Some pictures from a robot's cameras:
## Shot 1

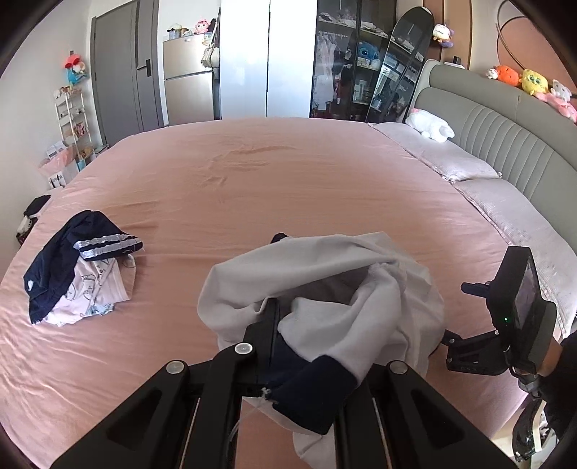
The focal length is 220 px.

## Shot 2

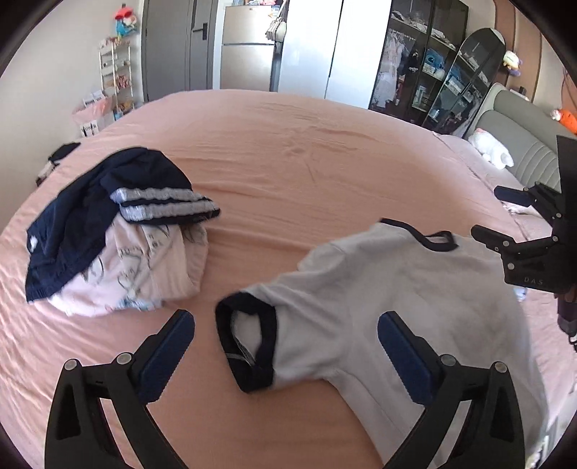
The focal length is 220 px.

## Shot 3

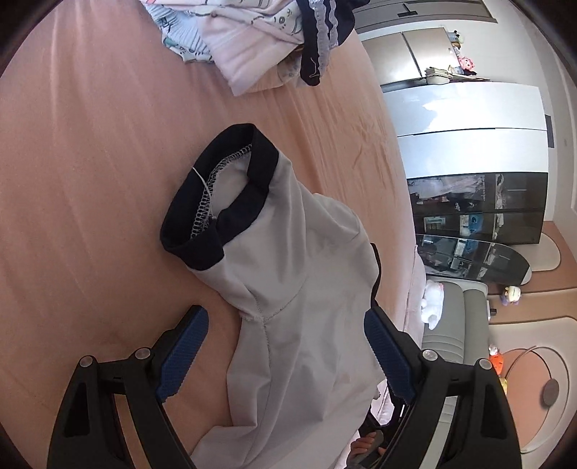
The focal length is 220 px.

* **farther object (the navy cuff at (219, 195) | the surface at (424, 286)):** surface at (424, 286)
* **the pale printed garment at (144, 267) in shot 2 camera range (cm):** 15
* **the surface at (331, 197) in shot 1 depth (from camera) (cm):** 49
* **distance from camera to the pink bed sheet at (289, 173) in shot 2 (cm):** 37
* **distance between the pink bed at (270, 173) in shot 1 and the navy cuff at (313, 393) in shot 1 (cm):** 55
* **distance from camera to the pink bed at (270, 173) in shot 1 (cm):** 56
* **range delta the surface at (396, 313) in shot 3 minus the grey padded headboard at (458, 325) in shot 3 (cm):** -39
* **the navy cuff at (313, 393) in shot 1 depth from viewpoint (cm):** 6
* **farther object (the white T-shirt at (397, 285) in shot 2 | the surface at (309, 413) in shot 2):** white T-shirt at (397, 285) in shot 2
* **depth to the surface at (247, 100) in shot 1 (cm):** 158
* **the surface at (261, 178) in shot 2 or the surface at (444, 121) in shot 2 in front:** surface at (261, 178) in shot 2
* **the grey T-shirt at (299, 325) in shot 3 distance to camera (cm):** 14
